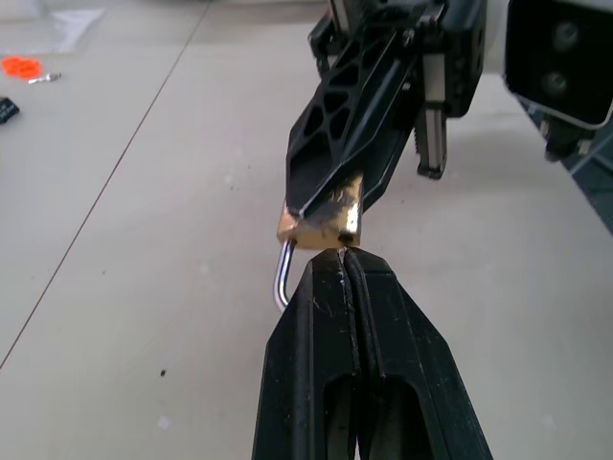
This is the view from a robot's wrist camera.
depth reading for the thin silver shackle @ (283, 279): 10.9 centimeters
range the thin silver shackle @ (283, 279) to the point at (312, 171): 3.2 centimeters
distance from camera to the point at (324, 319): 6.7 centimeters
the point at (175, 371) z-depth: 20.2 centimeters
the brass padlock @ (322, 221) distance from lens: 10.3 centimeters
